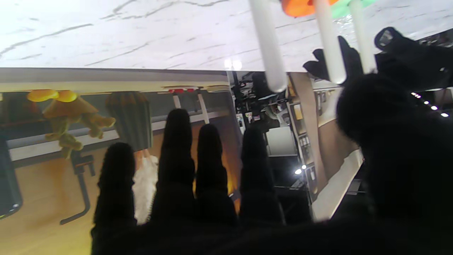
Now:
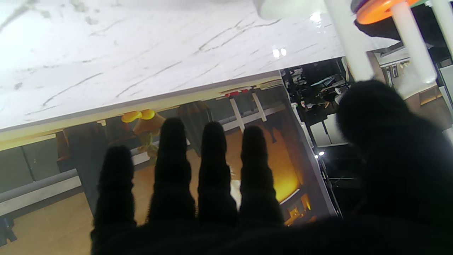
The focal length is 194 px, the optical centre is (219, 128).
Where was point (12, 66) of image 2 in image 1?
out of view
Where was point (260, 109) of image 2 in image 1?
[204, 111]
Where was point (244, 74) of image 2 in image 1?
[183, 66]
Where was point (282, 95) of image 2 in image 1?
[228, 100]
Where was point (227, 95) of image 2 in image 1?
[170, 91]
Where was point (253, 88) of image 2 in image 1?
[199, 89]
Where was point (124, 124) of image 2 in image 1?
[31, 103]
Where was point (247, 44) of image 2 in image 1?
[180, 25]
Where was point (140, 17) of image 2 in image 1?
out of view
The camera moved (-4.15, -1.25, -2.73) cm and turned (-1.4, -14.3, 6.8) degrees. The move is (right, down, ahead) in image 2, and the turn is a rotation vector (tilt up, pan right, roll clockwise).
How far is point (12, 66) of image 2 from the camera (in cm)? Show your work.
In image 1: out of view, so can't triangulate
Depth by eye ≈ 15.4 cm
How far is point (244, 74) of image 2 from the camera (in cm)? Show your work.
In image 1: (183, 66)
Lens distortion: small
Corrected for the turn = (183, 66) rotated by (1.4, 14.3, -6.8) degrees = (224, 64)
Shift in x = 224 - 244 = -20 px
Pixels from centre = 224 - 219 = 5 px
Depth = (focal length · move right - pixels from centre · move ahead) / shift = (194 · (-4.15) - 5 · (-2.73)) / (-20) = (-805.1 - (-13.65)) / (-20) = -791.45 / (-20) = 39.6 cm
